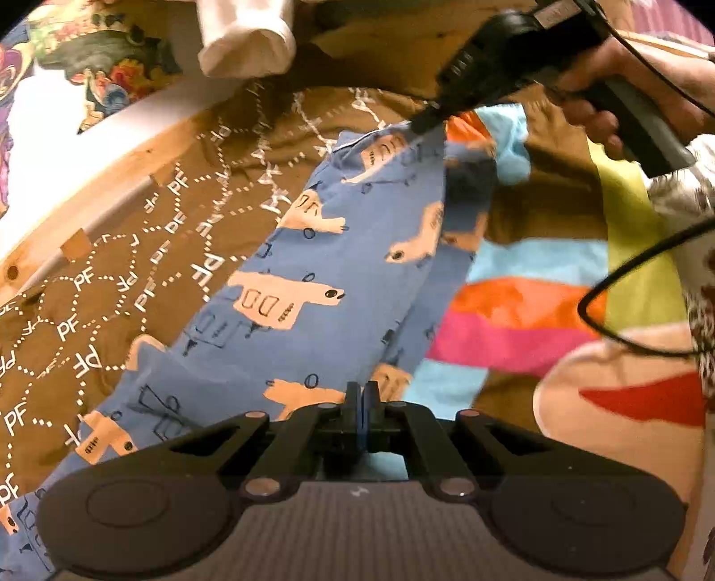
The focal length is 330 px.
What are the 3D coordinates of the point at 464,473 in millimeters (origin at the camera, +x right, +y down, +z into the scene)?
(22, 35, 62)

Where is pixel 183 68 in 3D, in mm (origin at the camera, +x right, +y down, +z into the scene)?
(-341, -463, 446)

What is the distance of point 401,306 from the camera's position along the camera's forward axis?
21.0 centimetres

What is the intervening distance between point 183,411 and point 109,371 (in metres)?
0.125

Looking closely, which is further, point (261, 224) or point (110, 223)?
point (110, 223)

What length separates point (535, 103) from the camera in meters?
0.287

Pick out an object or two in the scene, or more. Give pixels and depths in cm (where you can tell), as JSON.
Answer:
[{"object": "wooden bed rail", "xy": [90, 188], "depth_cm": 33.8}, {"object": "white cloth", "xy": [246, 40], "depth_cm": 27.9}, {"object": "colourful striped blanket", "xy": [536, 308], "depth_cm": 19.0}, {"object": "black cable", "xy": [626, 267]}]

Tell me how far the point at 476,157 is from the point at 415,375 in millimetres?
231

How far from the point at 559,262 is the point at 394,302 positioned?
12.3 centimetres

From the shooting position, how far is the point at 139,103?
1.324ft

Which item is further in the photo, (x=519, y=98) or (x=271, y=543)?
(x=519, y=98)

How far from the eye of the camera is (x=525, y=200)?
24.5cm

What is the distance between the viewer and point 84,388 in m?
0.204

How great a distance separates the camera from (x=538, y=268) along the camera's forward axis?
207 millimetres

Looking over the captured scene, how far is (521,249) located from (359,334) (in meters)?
0.136

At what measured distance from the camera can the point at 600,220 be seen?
7.91 inches

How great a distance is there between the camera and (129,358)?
210 millimetres

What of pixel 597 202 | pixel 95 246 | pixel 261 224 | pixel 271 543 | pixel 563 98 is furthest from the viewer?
pixel 95 246
